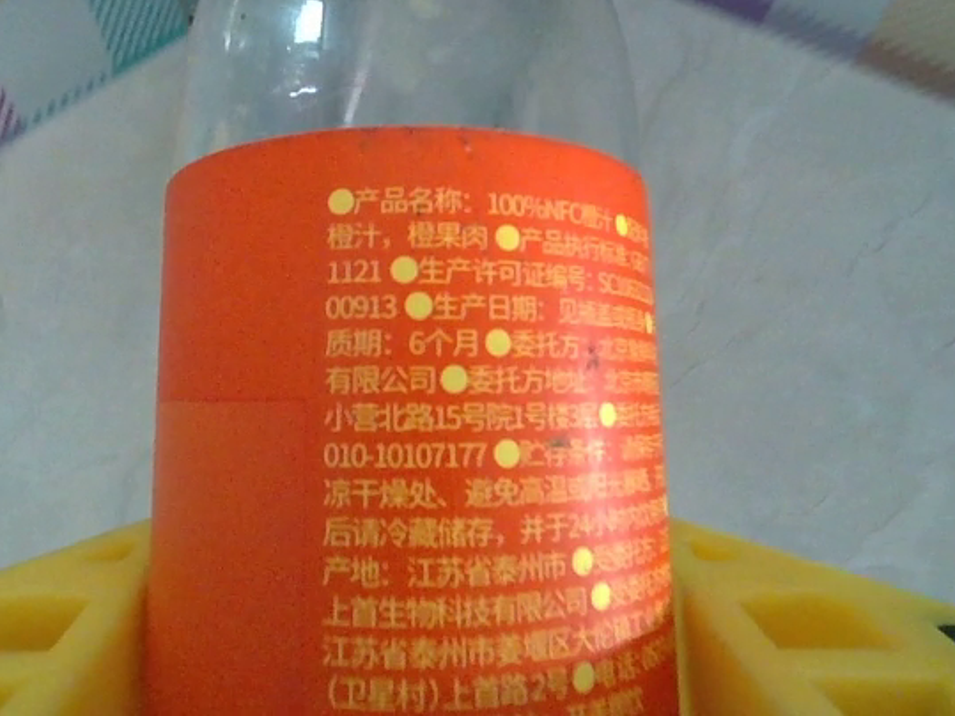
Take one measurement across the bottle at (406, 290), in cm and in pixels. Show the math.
Physical size ≈ 4.9 cm
Endpoints: (163, 290), (652, 290)
Size in the image = 652 - 163 = 489 px
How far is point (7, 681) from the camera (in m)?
0.056
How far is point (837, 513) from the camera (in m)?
0.349
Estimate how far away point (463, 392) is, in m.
0.055
